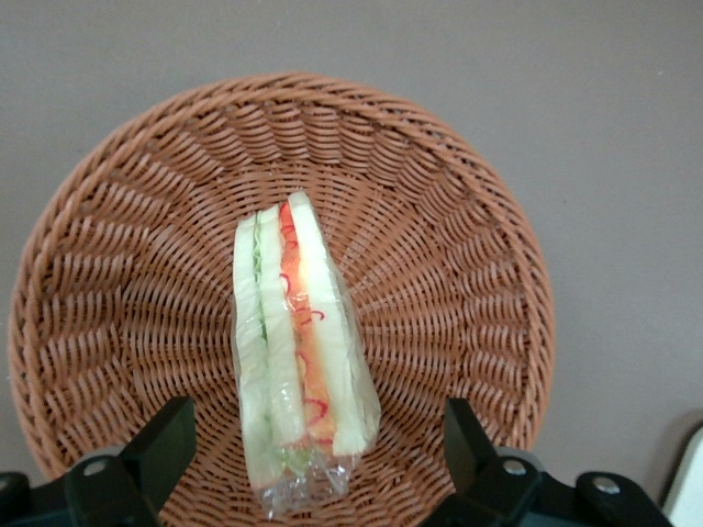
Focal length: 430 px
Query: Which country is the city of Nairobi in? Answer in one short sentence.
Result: Nairobi is in Kenya.
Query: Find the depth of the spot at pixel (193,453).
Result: ~14.9 centimetres
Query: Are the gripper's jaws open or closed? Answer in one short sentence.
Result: The gripper's jaws are open.
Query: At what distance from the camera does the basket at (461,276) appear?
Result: ~27.3 centimetres
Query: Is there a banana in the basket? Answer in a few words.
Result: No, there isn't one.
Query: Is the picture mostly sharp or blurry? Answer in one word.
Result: Sharp
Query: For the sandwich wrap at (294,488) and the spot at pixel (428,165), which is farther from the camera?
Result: the spot at pixel (428,165)
